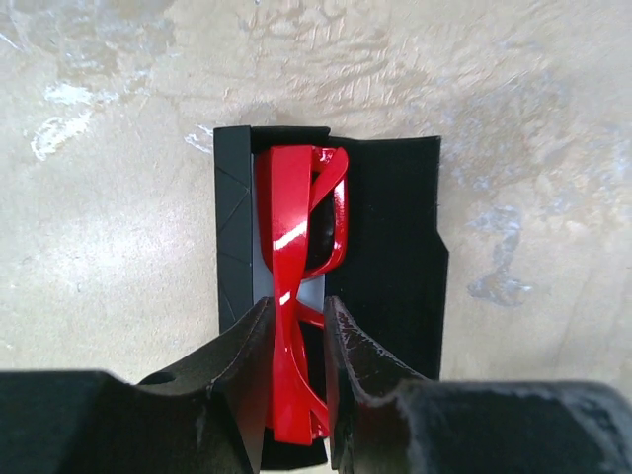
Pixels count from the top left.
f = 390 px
1. How far does the camera sit from point (x=33, y=347)?
[1] 39.8 cm
[2] 19.7 cm
[2] 19.7 cm
2. How far does the camera sit from point (x=111, y=313)?
[1] 10.6 cm
[2] 19.9 cm
[2] 19.9 cm
3. How far does the camera sit from point (x=160, y=154)?
[1] 19.3 cm
[2] 9.3 cm
[1] 19.3 cm
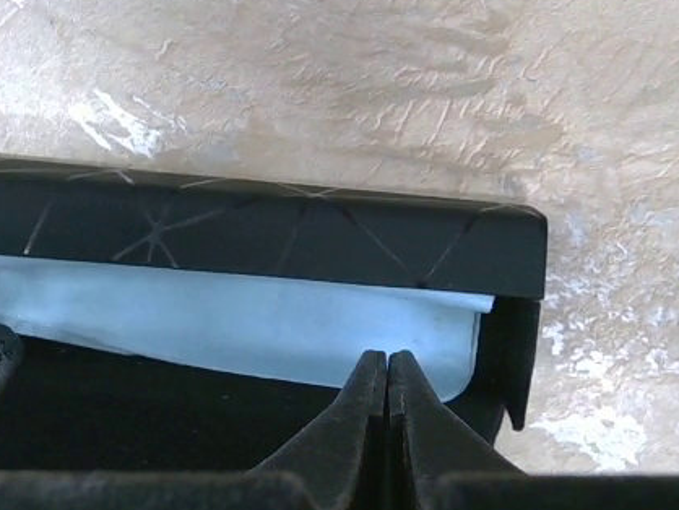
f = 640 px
4. How far does the camera sit from point (x=439, y=247)?
[1] 46.5 cm
[2] 25.7 cm
[3] 84.0 cm
[4] 14.2 cm
[4] 14.2 cm
5. How far does the camera sit from point (x=121, y=283)?
[1] 28.4 cm
[2] 18.1 cm
[2] 18.1 cm
6. How far does the camera sit from point (x=124, y=88)?
[1] 9.6 cm
[2] 17.4 cm
[2] 17.4 cm
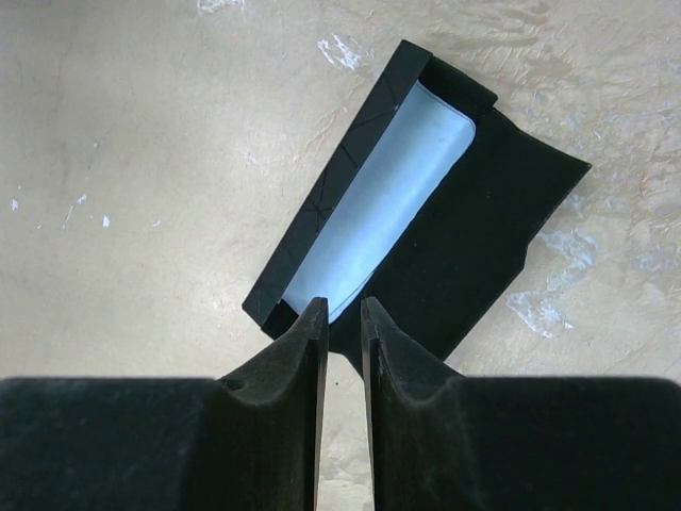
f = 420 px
7. How far does the camera sit from point (x=401, y=252)?
[1] 36.8 cm
[2] 9.4 cm
[3] 23.4 cm
[4] 14.8 cm
[3] 23.4 cm
8. How far does the camera sit from point (x=126, y=53)?
[1] 103.3 cm
[2] 50.3 cm
[3] 24.5 cm
[3] 24.5 cm
9. How far does the camera sit from point (x=397, y=79)?
[1] 19.1 cm
[2] 31.5 cm
[1] 19.1 cm
